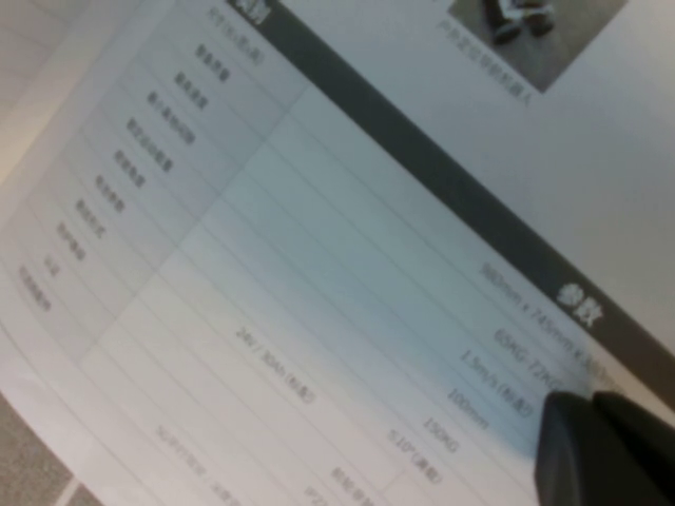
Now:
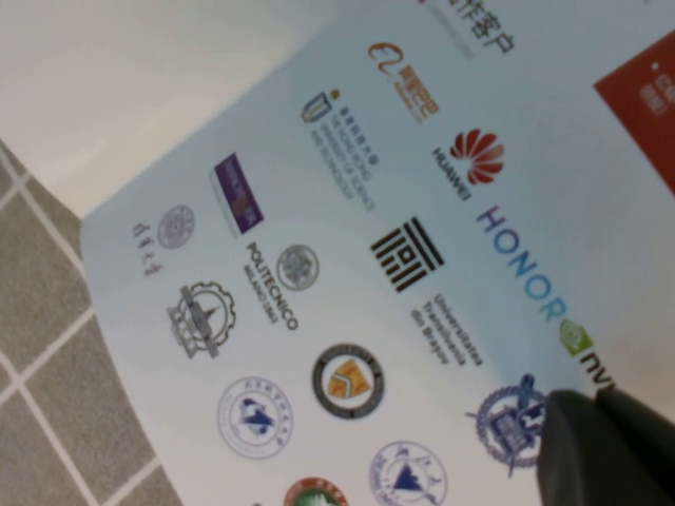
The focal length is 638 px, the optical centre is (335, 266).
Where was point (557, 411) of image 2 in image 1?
on the gripper
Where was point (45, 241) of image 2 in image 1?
out of view
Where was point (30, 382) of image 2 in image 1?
out of view
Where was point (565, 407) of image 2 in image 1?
on the gripper
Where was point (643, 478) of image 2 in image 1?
on the gripper
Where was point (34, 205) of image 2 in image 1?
out of view
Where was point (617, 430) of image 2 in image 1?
on the gripper
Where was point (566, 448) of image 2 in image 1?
on the gripper
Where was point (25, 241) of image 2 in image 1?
out of view
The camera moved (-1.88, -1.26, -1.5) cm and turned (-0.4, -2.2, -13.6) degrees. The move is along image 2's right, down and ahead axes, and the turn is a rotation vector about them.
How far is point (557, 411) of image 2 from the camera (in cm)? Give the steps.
In image 1: it moves with the camera, so can't triangulate
Depth ≈ 11.0 cm
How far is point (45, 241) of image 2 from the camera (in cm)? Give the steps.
In image 1: out of view, so can't triangulate
Depth ≈ 19.9 cm
